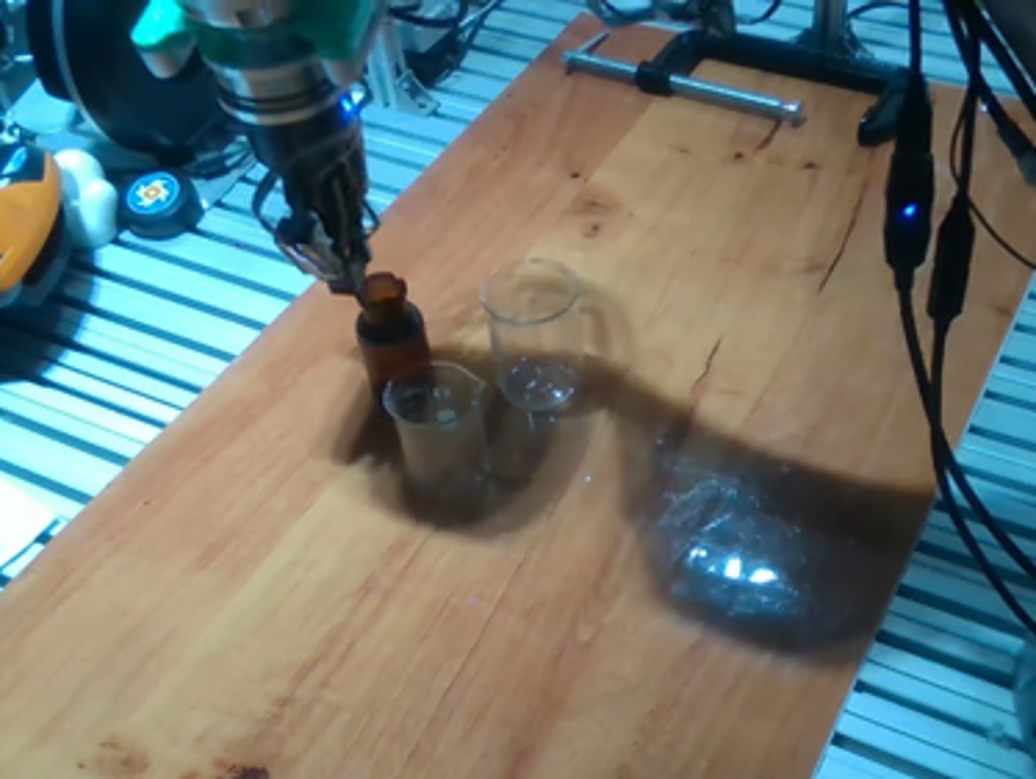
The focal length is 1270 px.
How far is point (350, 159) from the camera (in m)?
0.897
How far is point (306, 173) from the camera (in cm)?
84.6
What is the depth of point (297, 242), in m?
0.858
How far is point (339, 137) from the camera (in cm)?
84.0
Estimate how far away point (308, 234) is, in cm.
85.8
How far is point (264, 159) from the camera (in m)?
0.845
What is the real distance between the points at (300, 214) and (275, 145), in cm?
5.0
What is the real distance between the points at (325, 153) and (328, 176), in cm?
3.9
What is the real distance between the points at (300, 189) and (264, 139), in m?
0.042
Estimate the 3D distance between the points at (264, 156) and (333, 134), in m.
0.050
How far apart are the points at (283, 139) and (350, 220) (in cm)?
13.0
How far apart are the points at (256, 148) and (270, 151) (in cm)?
1.3
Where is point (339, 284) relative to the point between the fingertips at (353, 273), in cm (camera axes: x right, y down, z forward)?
-0.3, 1.4, -3.2
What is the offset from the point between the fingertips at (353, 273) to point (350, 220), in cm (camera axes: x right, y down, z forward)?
0.3, -3.6, -2.1
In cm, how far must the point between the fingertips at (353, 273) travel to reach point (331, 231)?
7.2
